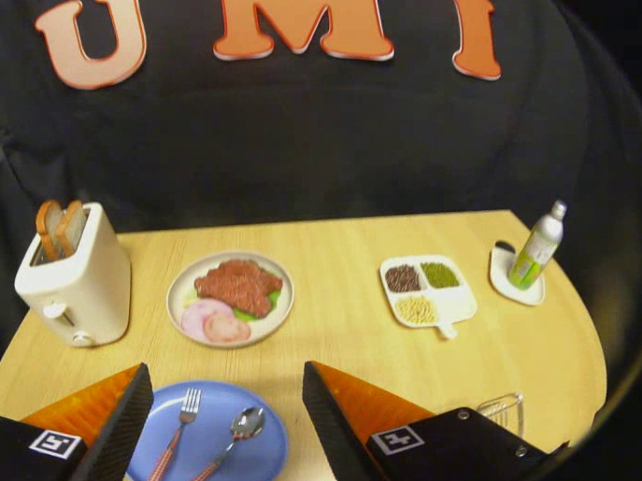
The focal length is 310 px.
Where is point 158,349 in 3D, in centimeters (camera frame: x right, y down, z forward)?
(-22.7, 18.8, 37.5)

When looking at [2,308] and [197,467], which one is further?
[2,308]

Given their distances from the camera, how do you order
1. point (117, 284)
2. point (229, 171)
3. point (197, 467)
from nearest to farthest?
point (197, 467) < point (117, 284) < point (229, 171)

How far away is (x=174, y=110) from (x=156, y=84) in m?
0.08

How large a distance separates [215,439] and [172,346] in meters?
0.18

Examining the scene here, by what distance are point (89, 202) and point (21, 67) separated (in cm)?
50.2

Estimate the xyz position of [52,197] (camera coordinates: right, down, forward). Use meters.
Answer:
(-0.733, -0.149, 0.606)

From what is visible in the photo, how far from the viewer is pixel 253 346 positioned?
40.4 cm

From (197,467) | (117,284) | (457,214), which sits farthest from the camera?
(457,214)

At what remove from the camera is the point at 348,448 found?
0.257 feet

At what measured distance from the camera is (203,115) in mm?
551

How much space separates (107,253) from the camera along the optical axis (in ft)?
1.25

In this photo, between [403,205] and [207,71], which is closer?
[207,71]

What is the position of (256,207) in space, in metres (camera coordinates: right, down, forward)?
(-0.156, -0.093, 0.739)

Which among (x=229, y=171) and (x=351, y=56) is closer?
(x=351, y=56)

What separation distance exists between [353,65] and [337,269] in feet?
1.48

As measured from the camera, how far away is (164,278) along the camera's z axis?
19.86 inches

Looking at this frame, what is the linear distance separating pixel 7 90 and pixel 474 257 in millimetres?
1192

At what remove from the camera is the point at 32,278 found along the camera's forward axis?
0.25m

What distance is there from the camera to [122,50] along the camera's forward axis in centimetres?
40.4

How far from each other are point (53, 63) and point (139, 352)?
728mm

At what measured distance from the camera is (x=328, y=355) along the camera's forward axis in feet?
1.32

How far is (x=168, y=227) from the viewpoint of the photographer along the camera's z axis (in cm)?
76.3
